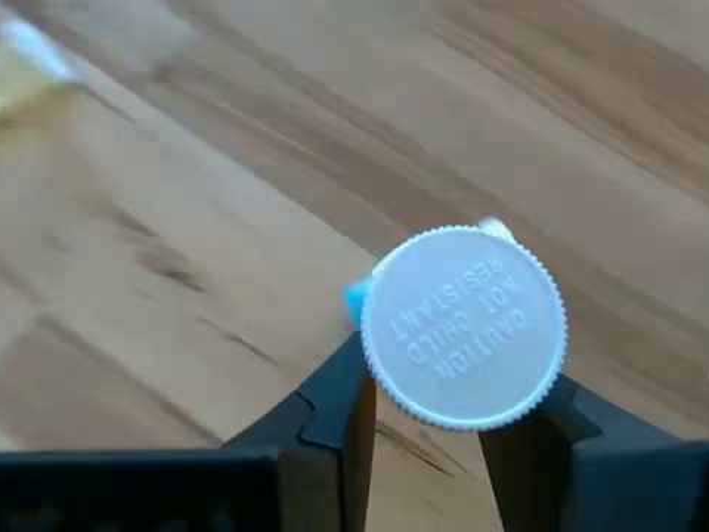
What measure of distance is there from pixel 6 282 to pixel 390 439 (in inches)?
6.41

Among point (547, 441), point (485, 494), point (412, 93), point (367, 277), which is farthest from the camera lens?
point (412, 93)

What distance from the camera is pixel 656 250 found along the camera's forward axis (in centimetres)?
18.7

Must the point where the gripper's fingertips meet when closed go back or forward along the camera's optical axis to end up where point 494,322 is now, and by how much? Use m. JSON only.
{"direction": "back", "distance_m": 0.041}

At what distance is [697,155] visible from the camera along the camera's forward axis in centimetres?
19.9

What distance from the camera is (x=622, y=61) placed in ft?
0.704

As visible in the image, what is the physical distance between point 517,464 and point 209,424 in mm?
131

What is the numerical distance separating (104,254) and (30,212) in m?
0.039

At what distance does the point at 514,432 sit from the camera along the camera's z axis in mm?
76

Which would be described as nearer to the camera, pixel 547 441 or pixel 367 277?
pixel 547 441

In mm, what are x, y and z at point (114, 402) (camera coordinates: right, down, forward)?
(-88, 50, 180)

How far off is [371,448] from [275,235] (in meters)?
0.122

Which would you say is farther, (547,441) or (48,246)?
(48,246)

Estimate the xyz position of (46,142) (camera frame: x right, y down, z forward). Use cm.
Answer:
(-13.4, -5.4, 21.5)

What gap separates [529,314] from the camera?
67mm

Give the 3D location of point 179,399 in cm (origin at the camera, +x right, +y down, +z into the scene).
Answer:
(-6.4, 4.9, 18.0)

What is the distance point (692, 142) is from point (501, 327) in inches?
7.69

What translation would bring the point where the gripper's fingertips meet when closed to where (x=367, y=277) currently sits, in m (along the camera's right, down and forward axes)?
(-0.012, -0.014, 0.081)

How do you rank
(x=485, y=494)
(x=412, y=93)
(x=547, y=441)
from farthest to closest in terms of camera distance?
(x=412, y=93)
(x=485, y=494)
(x=547, y=441)

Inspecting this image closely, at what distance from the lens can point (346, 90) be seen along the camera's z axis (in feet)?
0.709

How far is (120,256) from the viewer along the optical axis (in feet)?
0.648

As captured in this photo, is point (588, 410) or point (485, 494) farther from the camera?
point (485, 494)

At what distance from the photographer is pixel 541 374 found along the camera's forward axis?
65 millimetres

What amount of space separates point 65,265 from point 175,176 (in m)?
0.056

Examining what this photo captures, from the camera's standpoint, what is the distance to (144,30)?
0.759 ft

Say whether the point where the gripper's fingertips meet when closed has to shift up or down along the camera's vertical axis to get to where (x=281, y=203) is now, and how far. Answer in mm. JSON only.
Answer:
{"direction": "up", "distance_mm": 44}

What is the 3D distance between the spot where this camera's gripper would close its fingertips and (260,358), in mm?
92
